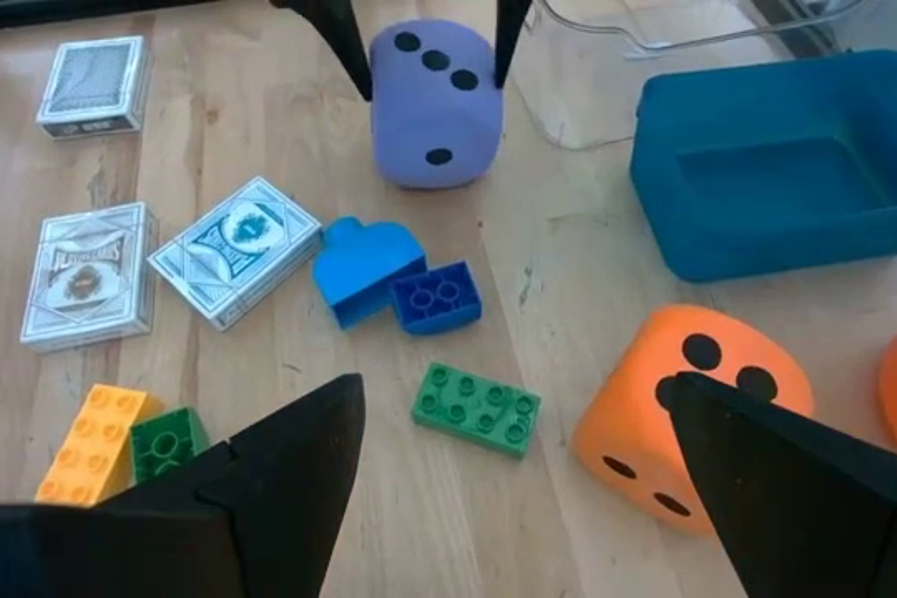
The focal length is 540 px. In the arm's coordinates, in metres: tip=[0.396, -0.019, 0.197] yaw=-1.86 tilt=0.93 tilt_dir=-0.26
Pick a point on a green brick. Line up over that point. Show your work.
Green brick: at (477, 407)
Where the gripper would land: (501, 544)
Offset right in the image ≈ -0.011 m
Offset up in the image ≈ 0.065 m
Image right, in the arm's axes = (cos(yaw), sin(yaw)) = (cos(-1.86), sin(-1.86)) = (-0.285, -0.958)
Image up, in the arm's axes = (-sin(yaw), cos(yaw)) = (0.958, -0.285)
Move = offset right × image right + offset up × image up = -0.011 × (-0.285, -0.958) + 0.065 × (0.958, -0.285) = (0.065, -0.008) m
New position = tip + move = (0.396, -0.019) + (0.065, -0.008) = (0.461, -0.027) m
Length of the move = √(0.065² + (-0.008)²) = 0.065 m
Lined up to begin with (within 0.02 m)? 0.065 ≥ 0.02, so no
